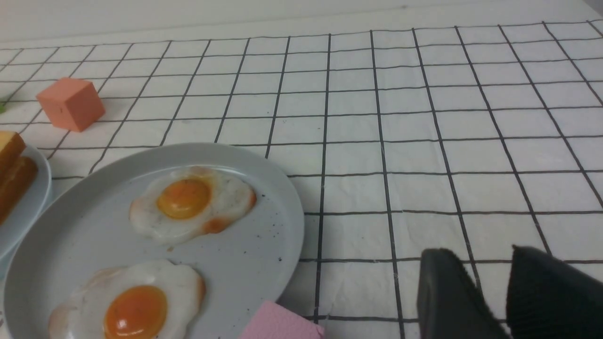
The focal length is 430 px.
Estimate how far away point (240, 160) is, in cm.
33.4
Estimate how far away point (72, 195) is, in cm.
31.1
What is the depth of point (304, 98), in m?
0.411
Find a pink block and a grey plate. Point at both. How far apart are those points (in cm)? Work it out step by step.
Pink block: pixel (275, 324), depth ≈ 20.9 cm
Grey plate: pixel (80, 240), depth ≈ 29.8 cm
Offset across the image ≈ 14.5 cm
Depth offset = 29.8 - 20.9 = 8.9 cm
Straight-line distance = √(offset across the image² + depth offset²) = √(14.5² + 8.9²) = 17.0 cm
